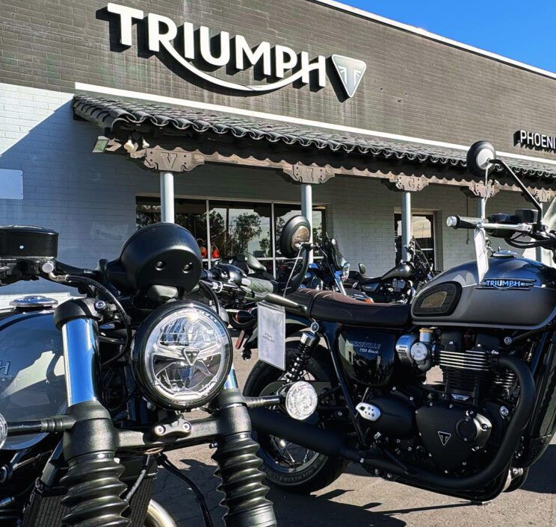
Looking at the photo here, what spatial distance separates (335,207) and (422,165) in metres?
2.06

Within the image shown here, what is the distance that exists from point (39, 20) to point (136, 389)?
869 cm

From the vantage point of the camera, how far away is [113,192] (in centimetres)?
918

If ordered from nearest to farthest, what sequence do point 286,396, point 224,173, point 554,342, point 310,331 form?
point 286,396, point 554,342, point 310,331, point 224,173

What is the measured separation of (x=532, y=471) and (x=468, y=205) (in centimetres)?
1165

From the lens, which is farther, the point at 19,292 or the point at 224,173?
the point at 224,173

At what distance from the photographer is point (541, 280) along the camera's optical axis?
2.52 m

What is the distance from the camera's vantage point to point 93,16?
8.97 m

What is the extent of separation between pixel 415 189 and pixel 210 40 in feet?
15.2

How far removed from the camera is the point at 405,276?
7781 mm

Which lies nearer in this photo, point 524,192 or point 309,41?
point 524,192

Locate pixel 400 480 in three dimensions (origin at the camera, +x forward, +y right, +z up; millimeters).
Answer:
(2754, 591, -1043)

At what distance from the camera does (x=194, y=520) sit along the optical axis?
3.00 metres

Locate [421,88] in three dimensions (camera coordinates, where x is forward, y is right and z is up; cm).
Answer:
(1364, 341, 418)

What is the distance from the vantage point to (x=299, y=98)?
1151cm

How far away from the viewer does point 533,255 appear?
16044 millimetres

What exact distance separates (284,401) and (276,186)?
32.2ft

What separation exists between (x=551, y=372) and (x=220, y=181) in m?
8.51

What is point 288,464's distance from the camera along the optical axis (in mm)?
3446

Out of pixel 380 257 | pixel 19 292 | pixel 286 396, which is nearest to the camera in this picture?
pixel 286 396

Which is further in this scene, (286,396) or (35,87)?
(35,87)

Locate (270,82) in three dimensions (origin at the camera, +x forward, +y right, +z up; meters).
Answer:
(11.02, -0.15, 3.49)

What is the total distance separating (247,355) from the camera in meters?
3.03
